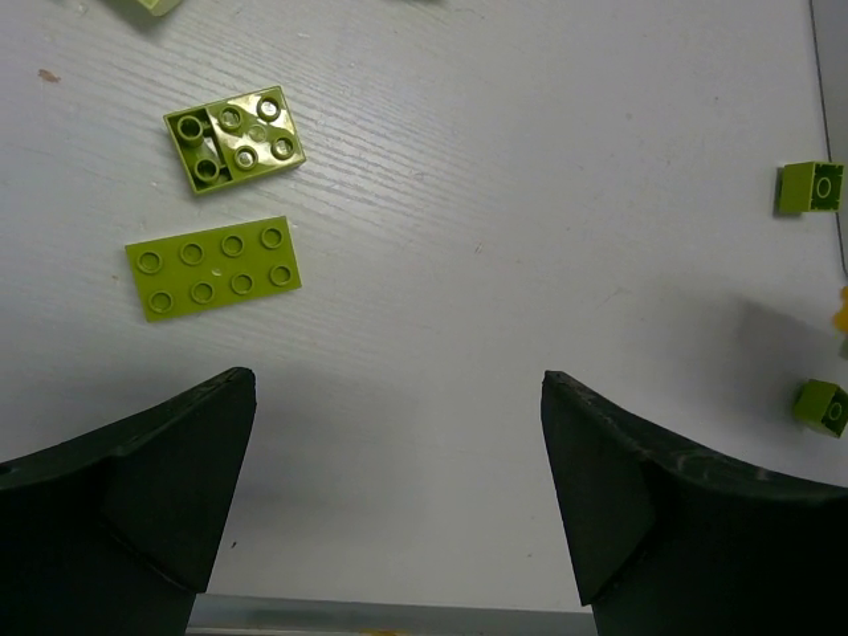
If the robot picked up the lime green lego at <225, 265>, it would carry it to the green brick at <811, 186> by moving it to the right in the frame.
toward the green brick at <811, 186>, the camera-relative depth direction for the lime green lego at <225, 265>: farther
